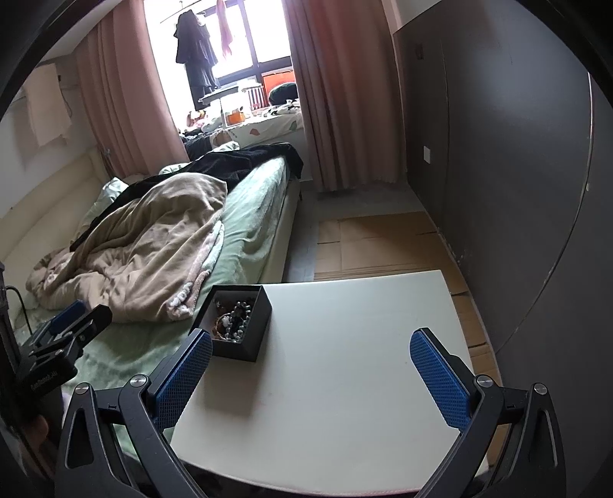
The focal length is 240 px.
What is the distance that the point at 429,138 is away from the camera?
104.6 centimetres

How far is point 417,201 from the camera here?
4.762ft

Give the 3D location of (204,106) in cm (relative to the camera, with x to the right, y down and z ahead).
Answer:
(-100.7, -150.0, 171.8)

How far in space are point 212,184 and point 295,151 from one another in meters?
0.709

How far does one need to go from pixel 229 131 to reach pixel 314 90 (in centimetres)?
74.1

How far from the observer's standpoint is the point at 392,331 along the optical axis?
341 millimetres

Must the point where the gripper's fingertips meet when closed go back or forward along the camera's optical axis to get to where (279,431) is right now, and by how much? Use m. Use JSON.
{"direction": "forward", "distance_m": 0.126}

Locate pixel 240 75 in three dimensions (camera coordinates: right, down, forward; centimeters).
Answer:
(-76.4, -209.1, 191.8)

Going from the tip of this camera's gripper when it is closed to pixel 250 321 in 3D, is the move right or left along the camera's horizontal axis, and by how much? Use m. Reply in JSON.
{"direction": "left", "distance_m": 0.090}

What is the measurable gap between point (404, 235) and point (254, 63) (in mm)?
2384

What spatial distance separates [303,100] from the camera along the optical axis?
4.087 feet

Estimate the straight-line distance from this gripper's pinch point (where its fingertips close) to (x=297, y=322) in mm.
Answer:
273

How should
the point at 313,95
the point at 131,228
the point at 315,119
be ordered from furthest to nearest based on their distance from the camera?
the point at 315,119 → the point at 313,95 → the point at 131,228

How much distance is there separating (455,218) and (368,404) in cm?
99.0

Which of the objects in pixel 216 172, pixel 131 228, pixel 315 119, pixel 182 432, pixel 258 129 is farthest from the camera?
pixel 258 129

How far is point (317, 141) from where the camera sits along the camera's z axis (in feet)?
4.751

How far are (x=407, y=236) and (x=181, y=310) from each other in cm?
113.3

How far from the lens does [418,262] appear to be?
1.046 m

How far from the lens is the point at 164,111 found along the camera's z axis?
1317mm

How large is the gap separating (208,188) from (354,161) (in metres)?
1.153

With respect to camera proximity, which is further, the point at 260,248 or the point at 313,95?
the point at 313,95

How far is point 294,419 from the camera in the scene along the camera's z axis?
0.267 m

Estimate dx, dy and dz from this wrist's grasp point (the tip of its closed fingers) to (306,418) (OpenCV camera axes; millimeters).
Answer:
(-6, 170, 138)

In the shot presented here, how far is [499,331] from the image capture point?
60.3cm

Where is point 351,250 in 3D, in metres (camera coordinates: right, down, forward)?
(0.215, -0.067, 1.213)

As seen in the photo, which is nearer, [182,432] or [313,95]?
[182,432]

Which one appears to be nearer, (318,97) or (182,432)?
(182,432)
